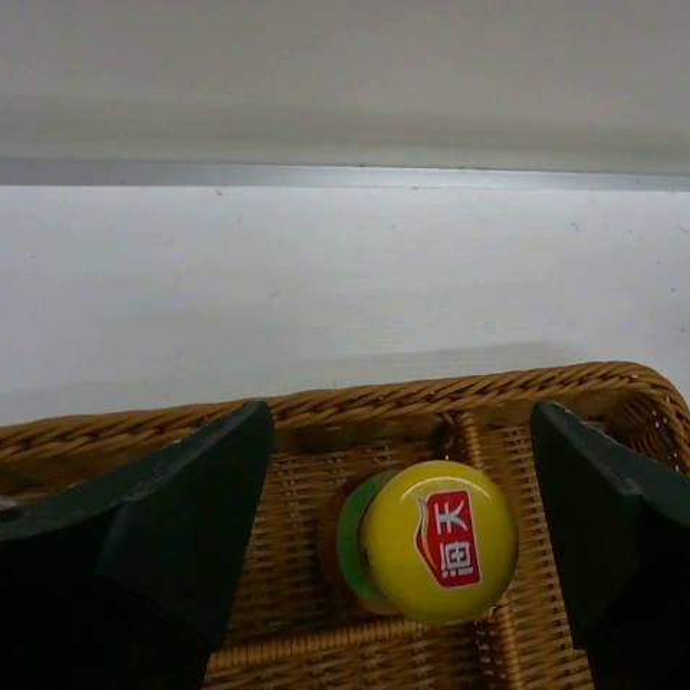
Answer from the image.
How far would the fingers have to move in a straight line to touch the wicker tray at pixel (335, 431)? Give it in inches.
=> Looks like 5.3 in.
